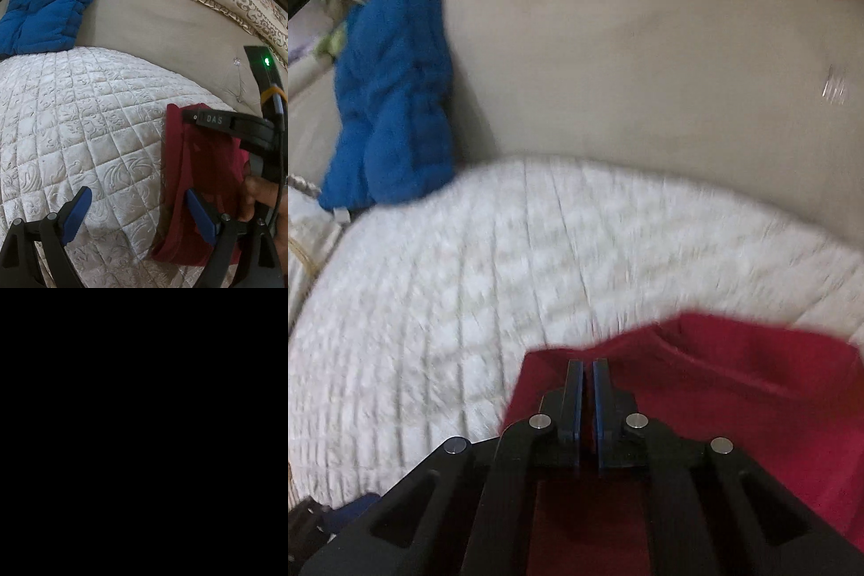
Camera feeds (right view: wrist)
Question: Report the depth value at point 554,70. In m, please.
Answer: Looks like 0.219 m.

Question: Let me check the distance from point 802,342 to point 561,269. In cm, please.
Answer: Roughly 16.0 cm in a straight line.

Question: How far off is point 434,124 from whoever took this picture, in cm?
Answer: 28.5 cm, roughly.

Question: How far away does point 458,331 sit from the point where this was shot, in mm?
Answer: I'd say 183 mm.

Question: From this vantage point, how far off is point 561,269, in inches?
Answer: The depth is 7.5 in.

